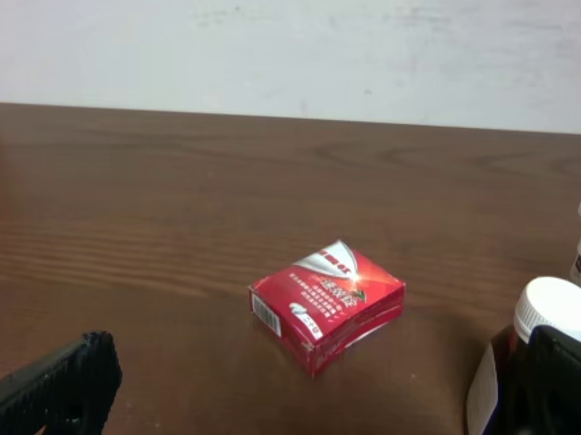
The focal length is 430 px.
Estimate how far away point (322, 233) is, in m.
0.40
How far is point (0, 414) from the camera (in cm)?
6.2
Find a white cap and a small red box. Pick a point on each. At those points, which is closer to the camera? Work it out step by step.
White cap: at (555, 305), depth ≈ 18.4 cm
Small red box: at (324, 302), depth ≈ 27.9 cm
Depths: 18.4 < 27.9
Closer: white cap
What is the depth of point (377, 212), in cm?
43.0
